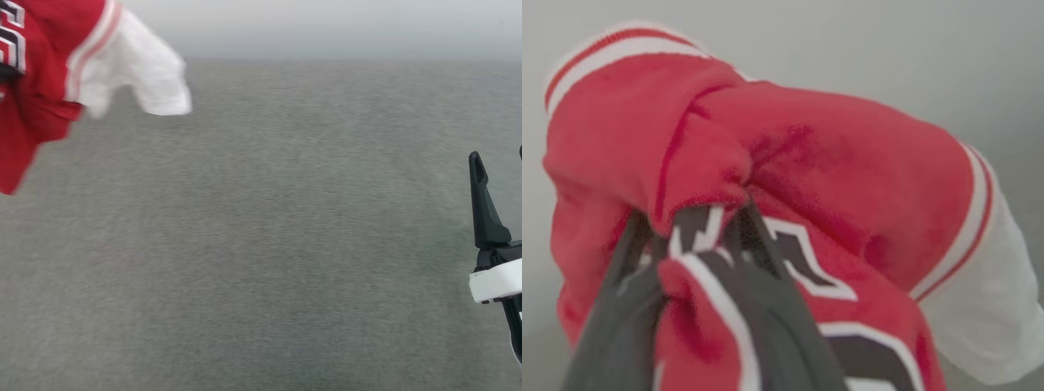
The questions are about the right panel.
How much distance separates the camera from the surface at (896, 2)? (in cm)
Approx. 50.2 cm.
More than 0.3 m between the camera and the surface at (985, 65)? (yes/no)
Yes.
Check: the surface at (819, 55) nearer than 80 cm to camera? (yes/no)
Yes.
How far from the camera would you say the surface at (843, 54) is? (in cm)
Approx. 52.4 cm.
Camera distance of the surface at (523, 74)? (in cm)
Approx. 45.3 cm.
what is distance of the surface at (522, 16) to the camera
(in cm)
Approx. 41.9 cm.
